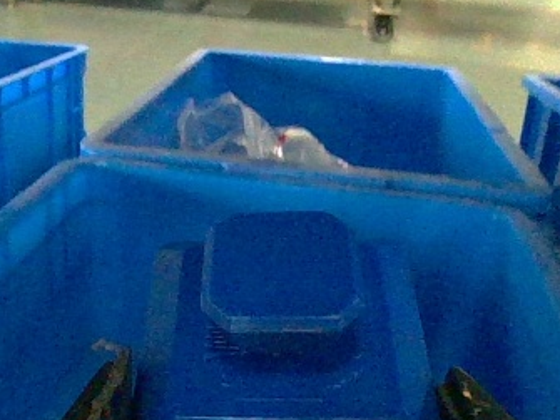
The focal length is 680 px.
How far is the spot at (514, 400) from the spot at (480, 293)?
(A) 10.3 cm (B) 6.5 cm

(A) 10.3 cm

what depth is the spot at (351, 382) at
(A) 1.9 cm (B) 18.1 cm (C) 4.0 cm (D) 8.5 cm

(D) 8.5 cm

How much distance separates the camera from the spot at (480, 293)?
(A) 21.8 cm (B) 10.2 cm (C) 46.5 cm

(C) 46.5 cm

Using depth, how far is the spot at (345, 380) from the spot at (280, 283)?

1.5 cm

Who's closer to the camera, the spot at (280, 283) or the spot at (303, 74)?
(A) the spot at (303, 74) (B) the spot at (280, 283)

(B) the spot at (280, 283)

